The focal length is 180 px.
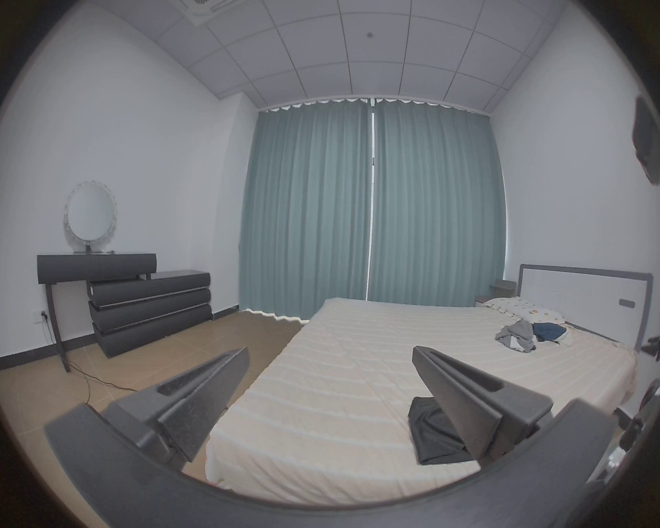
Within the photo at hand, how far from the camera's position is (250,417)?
0.323 metres

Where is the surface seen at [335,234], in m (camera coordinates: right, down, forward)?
(0.071, -0.321, 1.934)

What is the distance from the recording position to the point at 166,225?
1332mm

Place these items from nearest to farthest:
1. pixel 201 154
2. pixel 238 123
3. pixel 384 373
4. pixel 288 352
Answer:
pixel 384 373, pixel 288 352, pixel 201 154, pixel 238 123

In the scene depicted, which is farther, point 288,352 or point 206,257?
point 206,257

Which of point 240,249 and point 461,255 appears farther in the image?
point 240,249

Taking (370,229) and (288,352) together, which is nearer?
(288,352)

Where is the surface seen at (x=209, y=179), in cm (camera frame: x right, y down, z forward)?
(-135.9, -96.5, 169.5)

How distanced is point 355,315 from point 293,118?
2.545 metres

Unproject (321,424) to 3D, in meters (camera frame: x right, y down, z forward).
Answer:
(-0.017, 0.377, 0.334)

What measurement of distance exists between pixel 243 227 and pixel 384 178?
5.933 ft

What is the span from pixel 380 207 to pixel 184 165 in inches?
84.72

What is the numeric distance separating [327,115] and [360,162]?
86.6 centimetres

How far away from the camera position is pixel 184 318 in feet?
4.633

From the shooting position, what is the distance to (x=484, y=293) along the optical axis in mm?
1710

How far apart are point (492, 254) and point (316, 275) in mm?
2089

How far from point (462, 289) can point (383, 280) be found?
933 mm

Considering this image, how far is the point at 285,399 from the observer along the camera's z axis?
1.330ft

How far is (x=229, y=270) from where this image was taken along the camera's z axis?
2.029 m

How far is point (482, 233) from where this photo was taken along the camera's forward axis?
163.1 centimetres

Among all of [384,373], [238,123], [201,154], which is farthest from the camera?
[238,123]

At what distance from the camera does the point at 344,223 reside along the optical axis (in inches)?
75.19

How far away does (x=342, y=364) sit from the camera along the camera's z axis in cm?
60.7
